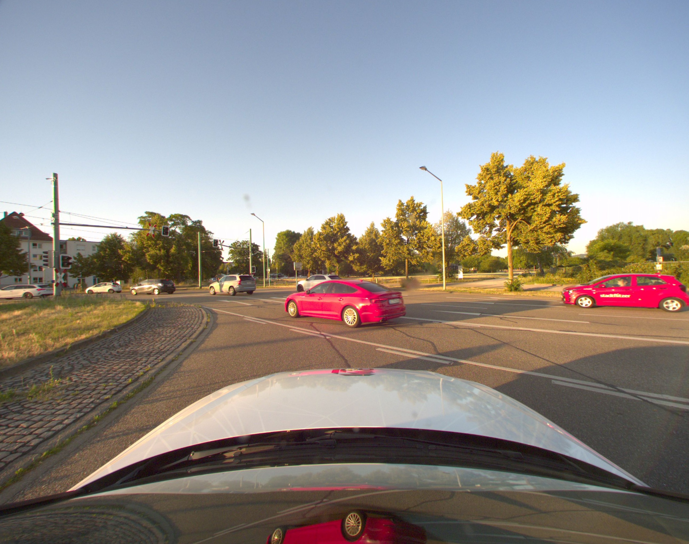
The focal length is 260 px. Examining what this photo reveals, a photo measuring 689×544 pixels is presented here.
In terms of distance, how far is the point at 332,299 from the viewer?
7923mm

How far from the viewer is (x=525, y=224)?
716 inches

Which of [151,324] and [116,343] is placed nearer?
[116,343]

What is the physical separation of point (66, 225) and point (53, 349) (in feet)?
65.3

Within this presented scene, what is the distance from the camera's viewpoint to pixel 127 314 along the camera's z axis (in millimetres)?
9397

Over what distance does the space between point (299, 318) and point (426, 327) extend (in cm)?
431

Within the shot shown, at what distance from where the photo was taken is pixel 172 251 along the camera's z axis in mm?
38744

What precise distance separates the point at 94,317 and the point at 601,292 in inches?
762

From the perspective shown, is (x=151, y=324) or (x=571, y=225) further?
(x=571, y=225)

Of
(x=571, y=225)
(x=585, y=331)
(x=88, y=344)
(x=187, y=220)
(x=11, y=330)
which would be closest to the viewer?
(x=88, y=344)

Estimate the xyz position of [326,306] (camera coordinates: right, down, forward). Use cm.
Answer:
(-71, 112, 815)

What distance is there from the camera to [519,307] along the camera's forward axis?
445 inches

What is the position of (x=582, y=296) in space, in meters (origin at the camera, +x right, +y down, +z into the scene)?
(10.12, 1.12, 11.18)

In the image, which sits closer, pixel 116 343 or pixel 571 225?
pixel 116 343

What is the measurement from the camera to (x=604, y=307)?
10951mm

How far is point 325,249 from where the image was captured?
3115 cm

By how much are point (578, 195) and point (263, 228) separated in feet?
113

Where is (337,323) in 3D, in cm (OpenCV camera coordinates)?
(-37, 163, 798)

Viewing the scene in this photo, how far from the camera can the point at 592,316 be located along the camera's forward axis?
8844 mm

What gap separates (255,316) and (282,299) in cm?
735

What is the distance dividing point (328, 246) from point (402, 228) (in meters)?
10.4

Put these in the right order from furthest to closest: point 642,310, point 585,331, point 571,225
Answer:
point 571,225, point 642,310, point 585,331

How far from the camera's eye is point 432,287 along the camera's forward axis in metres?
25.8
